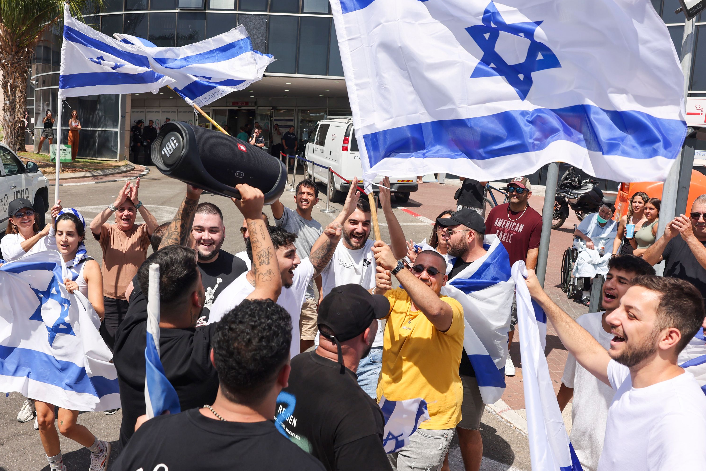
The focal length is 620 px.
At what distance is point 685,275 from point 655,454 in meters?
3.40

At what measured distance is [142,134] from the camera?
26.4m

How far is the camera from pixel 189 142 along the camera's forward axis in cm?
266

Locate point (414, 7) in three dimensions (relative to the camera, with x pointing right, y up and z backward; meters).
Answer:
(0.37, 1.39, -3.74)

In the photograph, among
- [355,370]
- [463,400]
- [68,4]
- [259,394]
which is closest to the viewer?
[259,394]

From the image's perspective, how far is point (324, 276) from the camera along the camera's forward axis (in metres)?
5.09

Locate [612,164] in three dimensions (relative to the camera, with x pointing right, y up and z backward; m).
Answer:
(1.48, 0.40, -3.49)

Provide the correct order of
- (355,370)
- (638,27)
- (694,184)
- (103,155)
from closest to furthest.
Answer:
(355,370) → (638,27) → (694,184) → (103,155)

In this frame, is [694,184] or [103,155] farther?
[103,155]

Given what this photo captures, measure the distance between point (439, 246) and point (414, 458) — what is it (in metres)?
2.07

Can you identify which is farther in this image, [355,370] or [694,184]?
[694,184]

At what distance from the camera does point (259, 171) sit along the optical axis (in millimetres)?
2880

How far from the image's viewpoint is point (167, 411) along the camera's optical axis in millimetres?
2377

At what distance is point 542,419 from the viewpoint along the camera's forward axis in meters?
2.69

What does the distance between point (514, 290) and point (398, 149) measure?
5.75 feet

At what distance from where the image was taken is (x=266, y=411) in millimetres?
1958

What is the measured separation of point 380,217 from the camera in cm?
1502

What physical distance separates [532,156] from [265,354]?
2229mm

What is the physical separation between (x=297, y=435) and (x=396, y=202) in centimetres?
1625

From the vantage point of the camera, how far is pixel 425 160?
3.54 m

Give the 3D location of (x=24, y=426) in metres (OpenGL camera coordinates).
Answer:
(-2.63, -1.52, -4.97)

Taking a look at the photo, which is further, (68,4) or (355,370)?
(68,4)

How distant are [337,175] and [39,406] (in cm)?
1373
